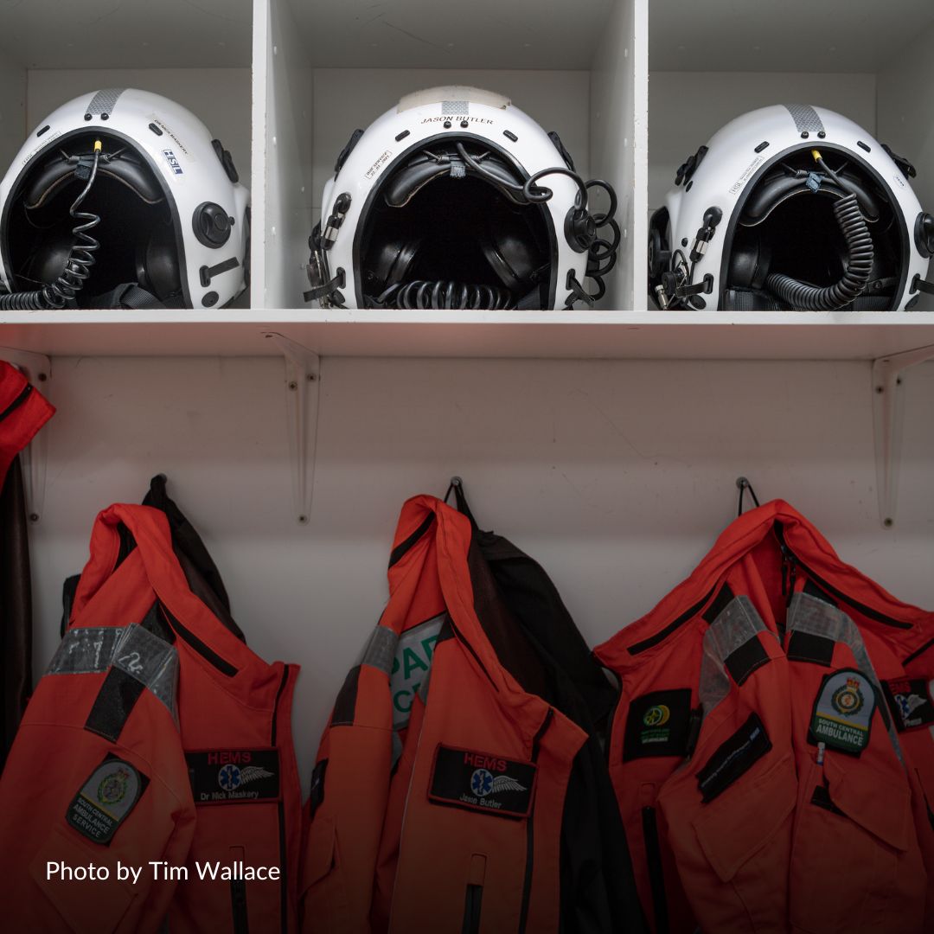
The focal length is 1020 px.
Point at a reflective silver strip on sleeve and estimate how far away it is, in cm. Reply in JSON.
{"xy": [844, 634], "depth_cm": 94.7}
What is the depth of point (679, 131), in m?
1.029
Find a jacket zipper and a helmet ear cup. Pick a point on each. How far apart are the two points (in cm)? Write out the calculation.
Jacket zipper: pixel (832, 588), depth ≈ 96.2 cm
Helmet ear cup: pixel (658, 246), depth ≈ 92.6 cm
Difference across the image ≈ 35.6 cm
Depth difference = 96.2 − 92.6 = 3.6 cm
Total distance = √(difference across the image² + depth difference²) = √(35.6² + 3.6²) = 35.8 cm
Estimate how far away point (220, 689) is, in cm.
93.4
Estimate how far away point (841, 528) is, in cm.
103.6
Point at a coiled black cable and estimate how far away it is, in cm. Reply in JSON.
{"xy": [444, 296], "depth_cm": 86.3}
